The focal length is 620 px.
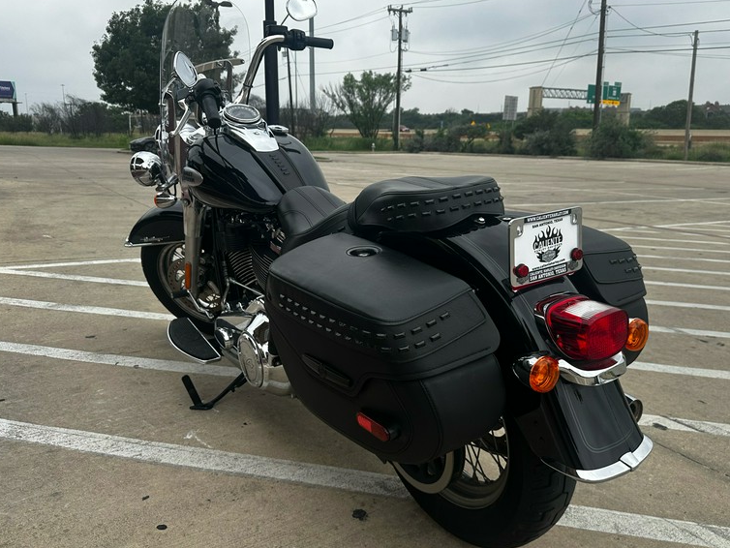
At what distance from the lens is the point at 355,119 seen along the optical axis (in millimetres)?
52471

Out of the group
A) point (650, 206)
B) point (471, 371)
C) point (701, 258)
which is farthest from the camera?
point (650, 206)

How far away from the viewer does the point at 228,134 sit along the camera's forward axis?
9.34 ft

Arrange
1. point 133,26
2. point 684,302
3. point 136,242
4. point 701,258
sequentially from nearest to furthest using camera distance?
point 136,242
point 684,302
point 701,258
point 133,26

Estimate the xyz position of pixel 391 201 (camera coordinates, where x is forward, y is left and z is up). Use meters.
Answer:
(1.80, -0.08, 0.21)

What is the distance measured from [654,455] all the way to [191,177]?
7.77 ft

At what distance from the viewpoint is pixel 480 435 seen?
1622mm

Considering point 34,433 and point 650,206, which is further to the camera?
point 650,206

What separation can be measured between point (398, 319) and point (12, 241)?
636 cm

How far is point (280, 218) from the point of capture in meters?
2.62

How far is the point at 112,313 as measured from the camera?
14.3ft

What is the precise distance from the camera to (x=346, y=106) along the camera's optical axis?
52503 millimetres

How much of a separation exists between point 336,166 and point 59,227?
1598cm

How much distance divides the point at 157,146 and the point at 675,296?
4.16m

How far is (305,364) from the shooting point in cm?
184

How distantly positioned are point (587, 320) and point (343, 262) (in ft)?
2.27

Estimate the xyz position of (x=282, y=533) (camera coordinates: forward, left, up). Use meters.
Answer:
(2.10, 0.28, -0.88)

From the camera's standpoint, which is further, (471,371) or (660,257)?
(660,257)

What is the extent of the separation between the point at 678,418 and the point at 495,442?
144 cm

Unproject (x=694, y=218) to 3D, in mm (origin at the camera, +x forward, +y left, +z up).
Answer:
(9760, -5353, 904)

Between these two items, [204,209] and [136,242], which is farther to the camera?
[136,242]

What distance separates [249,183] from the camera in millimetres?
2695

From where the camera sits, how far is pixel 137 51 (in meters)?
24.0
